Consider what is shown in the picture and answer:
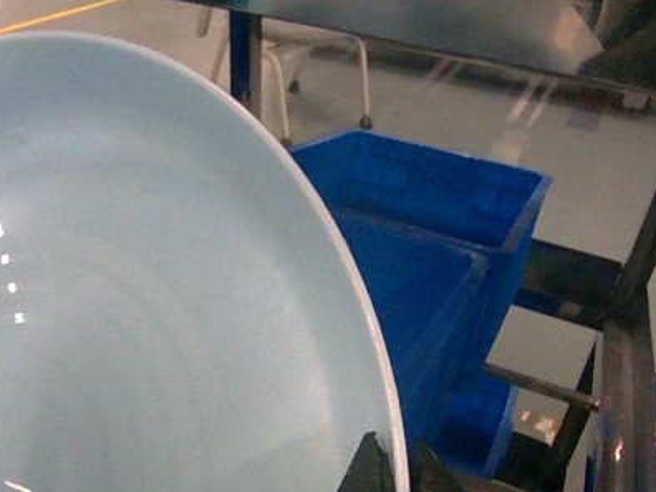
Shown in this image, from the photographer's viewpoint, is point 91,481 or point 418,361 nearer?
point 91,481

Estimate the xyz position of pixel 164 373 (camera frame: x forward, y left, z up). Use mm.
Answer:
(125, 31, -24)

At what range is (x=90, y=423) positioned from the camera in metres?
0.128

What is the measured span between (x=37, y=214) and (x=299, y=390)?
7.4 cm

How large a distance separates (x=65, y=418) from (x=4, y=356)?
0.021 m

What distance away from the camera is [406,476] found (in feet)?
0.271

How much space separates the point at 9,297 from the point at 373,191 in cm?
99.5

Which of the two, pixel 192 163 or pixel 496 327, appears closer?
pixel 192 163

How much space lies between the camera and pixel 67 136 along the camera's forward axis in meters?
0.141

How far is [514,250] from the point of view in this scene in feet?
2.204

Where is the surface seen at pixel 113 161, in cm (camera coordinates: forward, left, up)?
(13.7, 4.4, 1.7)

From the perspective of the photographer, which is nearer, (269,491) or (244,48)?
(269,491)

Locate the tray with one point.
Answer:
(73,390)

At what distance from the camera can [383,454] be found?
8.7 centimetres

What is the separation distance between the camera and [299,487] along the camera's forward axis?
0.106 meters

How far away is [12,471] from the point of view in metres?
0.132

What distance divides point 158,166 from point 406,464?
78 mm

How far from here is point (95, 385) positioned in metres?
0.130
